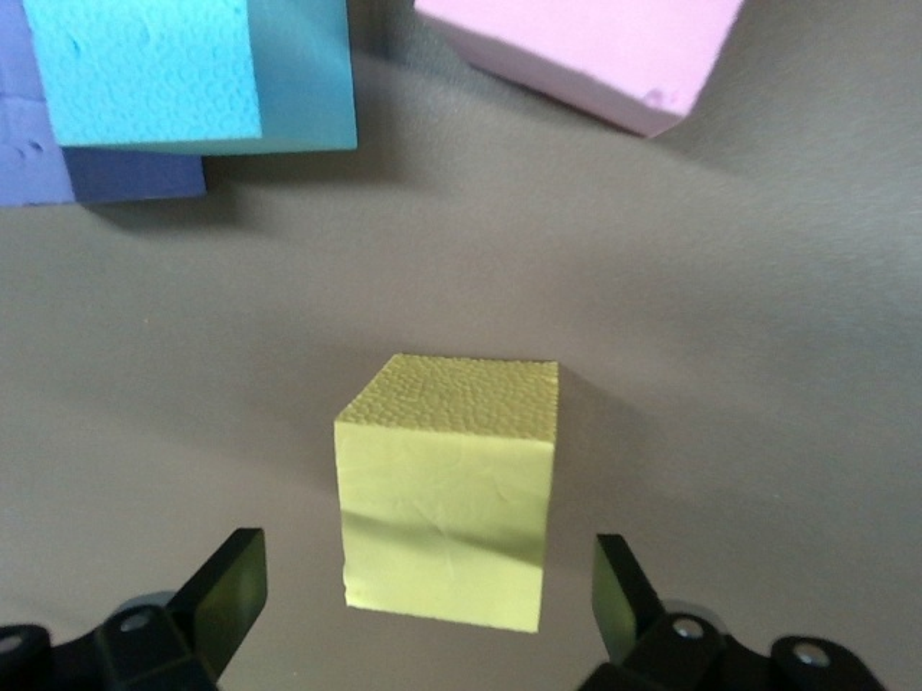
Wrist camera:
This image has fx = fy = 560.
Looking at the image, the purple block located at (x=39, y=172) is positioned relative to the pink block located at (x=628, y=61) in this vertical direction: down.
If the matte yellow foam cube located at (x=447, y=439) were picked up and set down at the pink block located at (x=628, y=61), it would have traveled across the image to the right.
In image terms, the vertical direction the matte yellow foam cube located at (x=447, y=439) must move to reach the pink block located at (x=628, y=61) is up.
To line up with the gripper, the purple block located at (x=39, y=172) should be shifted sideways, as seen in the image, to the right.
